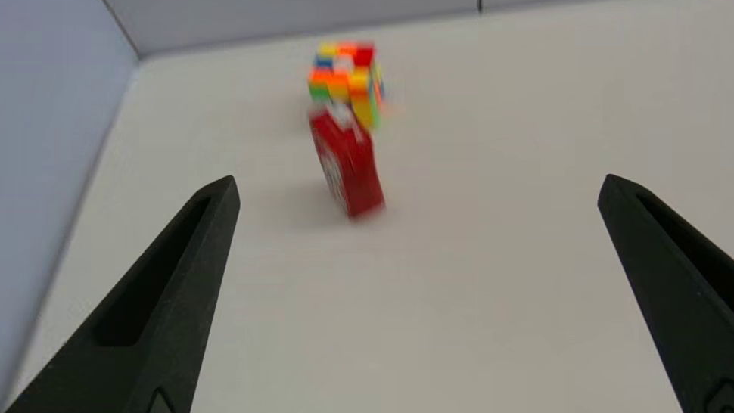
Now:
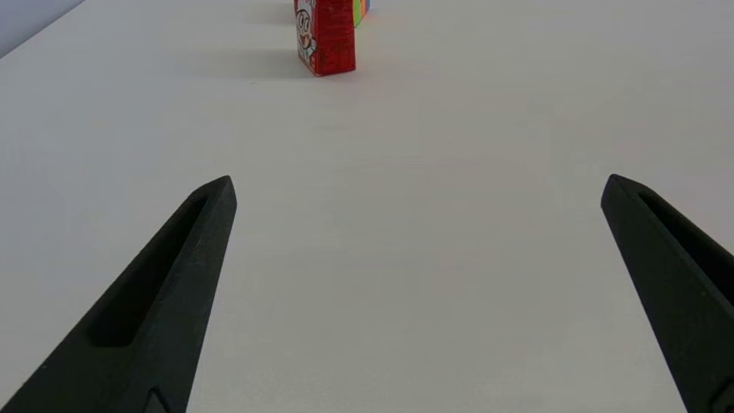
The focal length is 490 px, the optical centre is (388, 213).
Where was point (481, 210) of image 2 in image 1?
[514, 401]
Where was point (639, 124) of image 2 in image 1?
hidden
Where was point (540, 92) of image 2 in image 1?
[562, 214]
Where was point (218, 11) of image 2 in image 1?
[239, 119]
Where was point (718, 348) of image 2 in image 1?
on the gripper
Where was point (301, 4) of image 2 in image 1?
[325, 164]
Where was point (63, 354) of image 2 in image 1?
on the gripper
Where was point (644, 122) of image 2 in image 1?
hidden
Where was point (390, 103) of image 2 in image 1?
[422, 253]
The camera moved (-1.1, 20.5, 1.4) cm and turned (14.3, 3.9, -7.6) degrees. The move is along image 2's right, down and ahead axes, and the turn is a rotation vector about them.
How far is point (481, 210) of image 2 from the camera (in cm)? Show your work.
Match in image 1: (514, 401)
Lens distortion: small
With the camera's turn undone = (514, 401) rotated by (-14.3, -3.9, 7.6) degrees = (457, 571)
Shift in y = 571 - 210 = 361 px
Pixels from centre = 571 - 213 = 358 px
Depth = (focal length · move down - pixels from centre · move ahead) / shift = (490 · 20.5 - 358 · 1.4) / 361 = (10045 - 501.2) / 361 = 9543.8 / 361 = 26.4 cm
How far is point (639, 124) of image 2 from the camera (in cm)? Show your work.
Match in image 1: hidden, so can't triangulate
Estimated depth ≈ 33.7 cm
